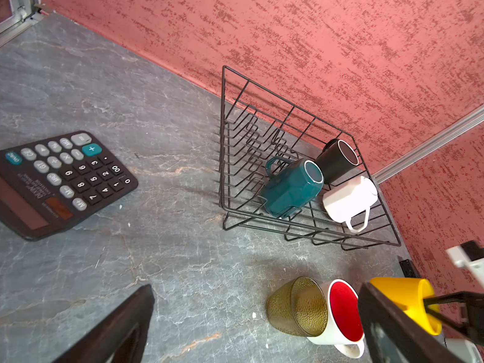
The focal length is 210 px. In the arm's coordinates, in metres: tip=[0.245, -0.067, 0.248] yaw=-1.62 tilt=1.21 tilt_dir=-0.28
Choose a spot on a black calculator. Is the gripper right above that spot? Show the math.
Black calculator: pixel (45, 183)
Going straight down, the gripper lands at: (150, 336)
Error right in the picture ≈ -0.168 m
Error up in the picture ≈ 0.138 m
Picture right, in the arm's axes = (cos(yaw), sin(yaw)) = (cos(-1.62), sin(-1.62)) = (-0.049, -0.999)
Picture up, in the arm's axes = (-sin(yaw), cos(yaw)) = (0.999, -0.049)
Move = error right × picture right + error up × picture up = -0.168 × (-0.049, -0.999) + 0.138 × (0.999, -0.049) = (0.146, 0.161) m
Goal = tip + move = (0.245, -0.067) + (0.146, 0.161) = (0.391, 0.094) m
Distance to move = √(0.146² + 0.161²) = 0.217 m
Lined up (within 0.02 m)? 0.217 ≥ 0.02, so no
